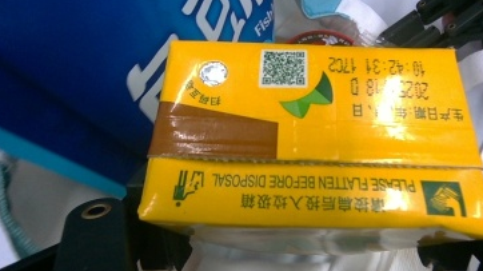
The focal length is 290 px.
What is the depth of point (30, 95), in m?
0.077
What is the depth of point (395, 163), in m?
0.065
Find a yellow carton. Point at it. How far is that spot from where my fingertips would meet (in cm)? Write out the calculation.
Where the fingertips would meet: at (292, 147), depth: about 11.2 cm
Yellow carton: at (315, 158), depth: about 6.6 cm
Ahead = object depth - fingertip depth = 6.6 - 11.2 = -4.6 cm
Right of the fingertips: about 0.1 cm
Down from the fingertips: about 0.2 cm
Total distance = sqrt(ahead^2 + right^2 + down^2) = sqrt((-4.6)^2 + 0.1^2 + 0.2^2) = 4.6 cm
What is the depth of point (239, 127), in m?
0.069
